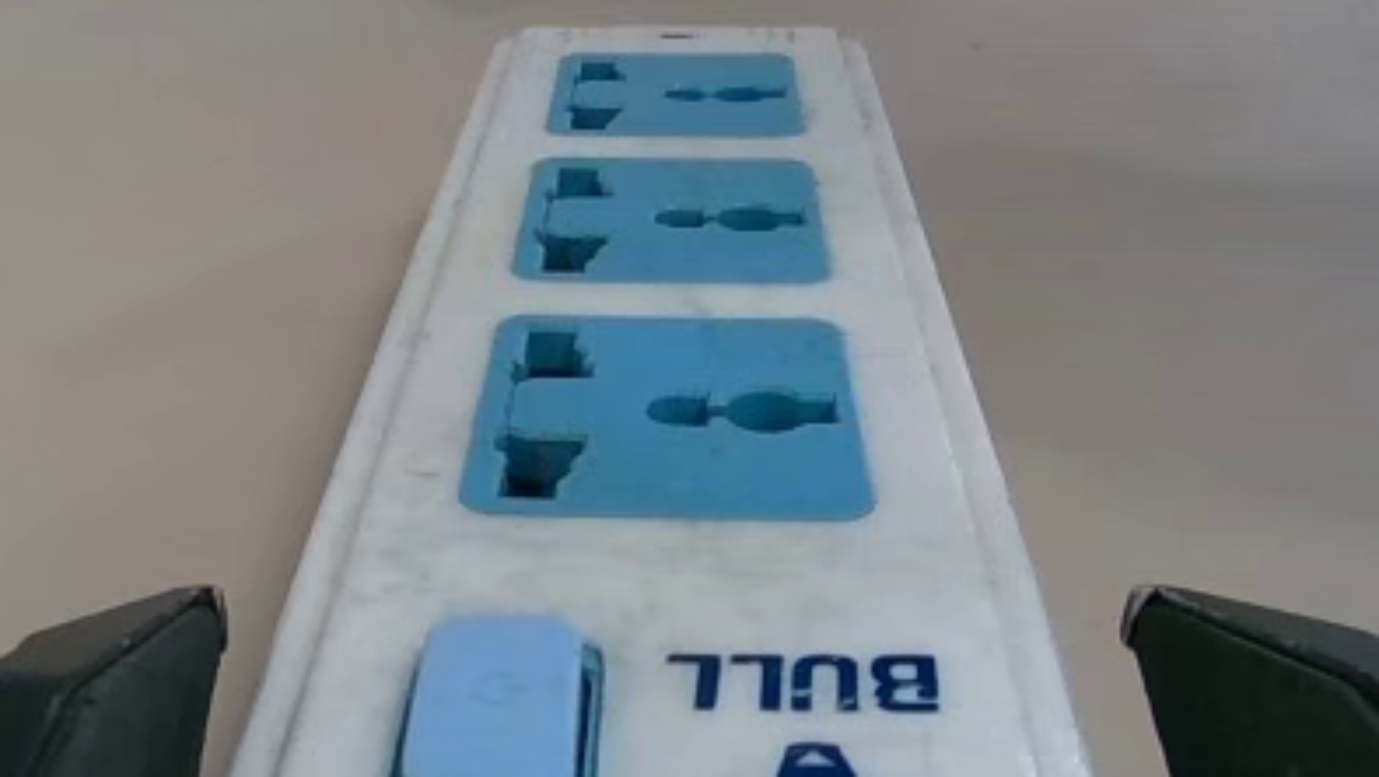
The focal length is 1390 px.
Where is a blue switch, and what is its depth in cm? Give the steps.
Pixel: (491, 775)
Edge pixels: (405, 728), (590, 741)
Span in pixels = √((590 - 405)² + (741 - 728)²) = 185 px
Real span ≈ 1.1 cm
Depth = focal length · real span / span in pixels = 1390 · 1.1 / 185 = 8.3 cm
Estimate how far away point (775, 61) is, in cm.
19.3
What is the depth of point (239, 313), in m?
0.200
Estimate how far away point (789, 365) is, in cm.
12.6
